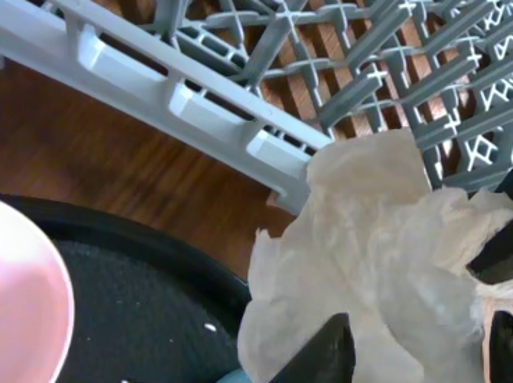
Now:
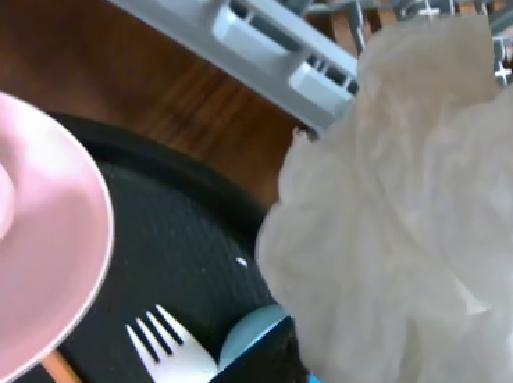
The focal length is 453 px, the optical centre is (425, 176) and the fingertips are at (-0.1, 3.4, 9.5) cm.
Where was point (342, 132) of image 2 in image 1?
[300, 227]
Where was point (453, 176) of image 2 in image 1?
[391, 269]
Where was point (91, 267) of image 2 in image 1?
[51, 350]
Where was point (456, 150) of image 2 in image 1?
[391, 247]
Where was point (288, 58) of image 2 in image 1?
[245, 127]
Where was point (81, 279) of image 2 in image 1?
[41, 363]
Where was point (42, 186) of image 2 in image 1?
out of view
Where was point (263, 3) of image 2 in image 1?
[215, 82]
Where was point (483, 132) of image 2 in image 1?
[409, 232]
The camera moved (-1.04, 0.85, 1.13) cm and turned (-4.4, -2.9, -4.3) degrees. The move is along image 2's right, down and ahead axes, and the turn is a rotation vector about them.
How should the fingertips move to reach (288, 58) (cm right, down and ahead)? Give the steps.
Match in image 1: (245, 127)
Lens distortion: small
With the camera's turn undone = (245, 127) rotated by (4.4, 2.9, 4.3) degrees = (274, 80)
Parallax in y = 80 − 58 = 22 px
Pixels from centre = 80 − 176 = -96 px
Depth = (focal length × move down − pixels from centre × move ahead) ÷ parallax = (453 × 0.85 − (-96) × 1.13) ÷ 22 = (385.05 − (-108.48)) ÷ 22 = 493.53 ÷ 22 = 22.4 cm
Right of the camera = (x − centre x) × depth ÷ focal length = (288 − 425) × 22.4 ÷ 453 = -6.8 cm
Down from the camera = (y − centre y) × depth ÷ focal length = (58 − 176) × 22.4 ÷ 453 = -5.8 cm
From the fingertips = (right, down, depth) − fingertips = (-6.8, -5.8, 22.4) − (-0.1, 3.4, 9.5) = (-6.7, -9.2, 12.9) cm
Would closing now pinch that exact spot? no
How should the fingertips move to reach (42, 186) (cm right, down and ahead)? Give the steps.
Match in image 1: out of view, so can't triangulate
Depth ≈ 19.9 cm
Right of the camera ≈ -17.1 cm
Down from the camera ≈ 0.4 cm
From the fingertips = (right, down, depth) − fingertips = (-17.1, 0.4, 19.9) − (-0.1, 3.4, 9.5) = (-17.0, -3.0, 10.4) cm
Would closing now pinch that exact spot? no
